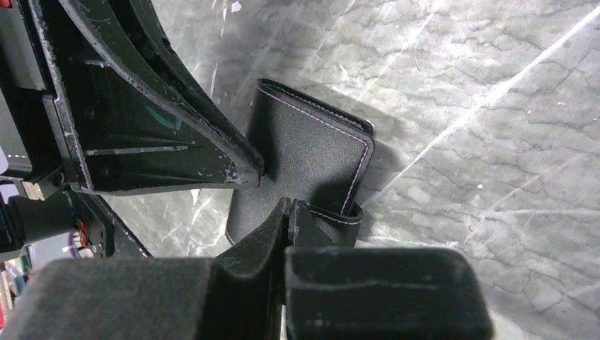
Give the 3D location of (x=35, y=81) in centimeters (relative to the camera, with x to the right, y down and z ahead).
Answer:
(-10.3, -3.3, 11.5)

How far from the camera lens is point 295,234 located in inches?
3.89

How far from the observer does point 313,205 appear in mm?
160

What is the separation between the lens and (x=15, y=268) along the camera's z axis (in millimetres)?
750

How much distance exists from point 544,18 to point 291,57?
111mm

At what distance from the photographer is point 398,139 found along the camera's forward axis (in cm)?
14.2

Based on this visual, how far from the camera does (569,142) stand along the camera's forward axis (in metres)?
0.106

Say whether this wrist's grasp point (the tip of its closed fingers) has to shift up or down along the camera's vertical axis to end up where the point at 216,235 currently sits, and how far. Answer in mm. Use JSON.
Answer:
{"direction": "down", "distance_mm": 34}

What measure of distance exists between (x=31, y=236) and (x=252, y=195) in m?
0.348

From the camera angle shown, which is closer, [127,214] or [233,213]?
[233,213]

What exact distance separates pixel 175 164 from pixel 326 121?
79 mm

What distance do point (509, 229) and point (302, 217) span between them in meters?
0.083

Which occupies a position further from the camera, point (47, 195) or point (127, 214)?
point (127, 214)

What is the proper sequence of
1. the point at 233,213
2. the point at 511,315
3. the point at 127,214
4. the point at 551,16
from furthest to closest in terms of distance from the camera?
the point at 127,214, the point at 233,213, the point at 511,315, the point at 551,16

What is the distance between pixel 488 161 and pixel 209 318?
0.122m

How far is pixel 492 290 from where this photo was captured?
0.425 ft

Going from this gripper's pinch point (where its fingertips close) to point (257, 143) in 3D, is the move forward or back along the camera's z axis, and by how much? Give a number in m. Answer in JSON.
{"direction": "forward", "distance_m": 0.027}

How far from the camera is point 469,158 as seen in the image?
0.125 meters

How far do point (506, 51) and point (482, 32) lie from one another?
11 mm

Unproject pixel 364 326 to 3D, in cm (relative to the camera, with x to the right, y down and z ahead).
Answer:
(0.6, 1.5, 3.0)

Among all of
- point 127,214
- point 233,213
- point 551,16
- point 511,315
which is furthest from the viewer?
point 127,214

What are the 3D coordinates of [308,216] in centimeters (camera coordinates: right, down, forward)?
(0.1, 1.8, 11.9)

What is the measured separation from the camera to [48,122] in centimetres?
13.1

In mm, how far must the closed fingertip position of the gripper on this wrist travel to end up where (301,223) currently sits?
40

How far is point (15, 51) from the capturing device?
110 millimetres

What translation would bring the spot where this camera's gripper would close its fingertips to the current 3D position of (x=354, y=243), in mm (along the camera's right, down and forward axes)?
(31, 20, 9)

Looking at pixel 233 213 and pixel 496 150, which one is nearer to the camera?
pixel 496 150
